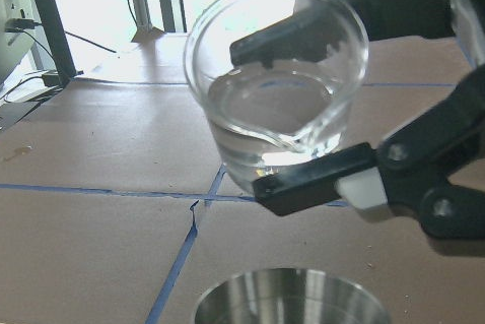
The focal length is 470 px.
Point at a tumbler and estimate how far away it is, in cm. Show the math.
Position in the image: (275, 82)
Edges: (203, 110), (364, 29)
Span in the image = √((364 - 203)² + (110 - 29)²) = 180 px
Real span ≈ 5.3 cm
Distance from the camera = focal length · real span / span in the image = 470 · 5.3 / 180 = 13.8 cm
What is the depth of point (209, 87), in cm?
14.1
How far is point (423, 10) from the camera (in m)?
0.16
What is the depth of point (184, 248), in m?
0.50
